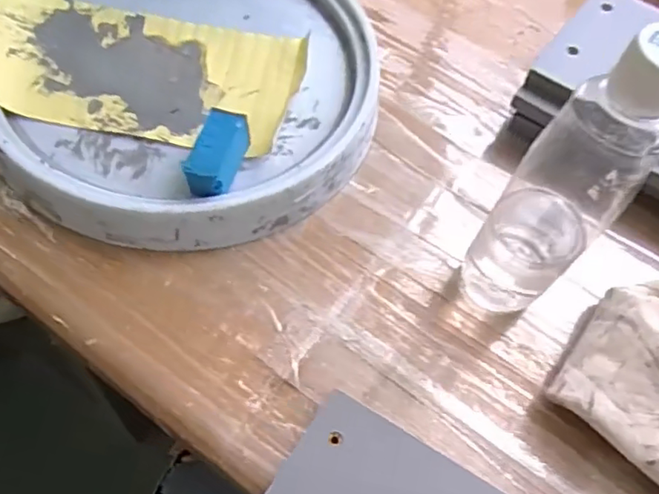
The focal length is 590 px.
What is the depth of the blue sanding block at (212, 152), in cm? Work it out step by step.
Endpoints: (239, 113), (197, 197)
True size ≈ 6.1 cm
Size in pixels = √((239 - 197)² + (197 - 113)²) = 94 px
Distance = focal length · true size / size in pixels = 590 · 6.1 / 94 = 38.3 cm
